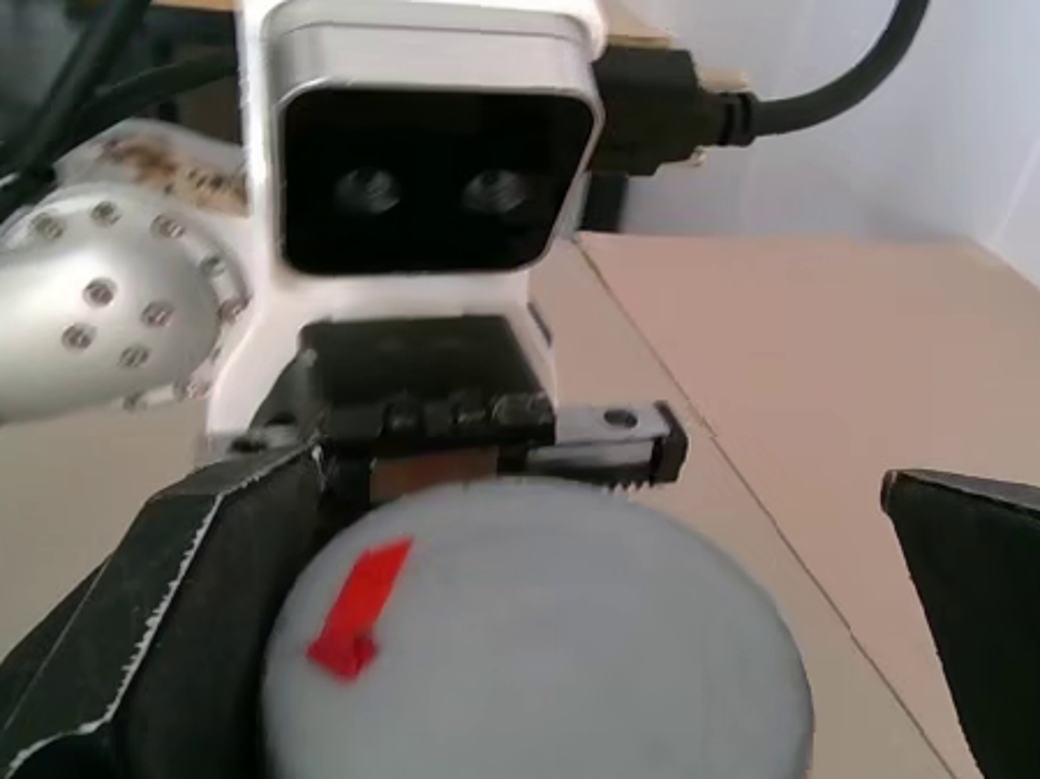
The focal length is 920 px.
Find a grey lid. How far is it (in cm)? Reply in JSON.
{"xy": [583, 699], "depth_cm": 7.4}
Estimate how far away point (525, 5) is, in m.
0.119
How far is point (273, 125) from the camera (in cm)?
11.3
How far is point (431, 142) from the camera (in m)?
0.119
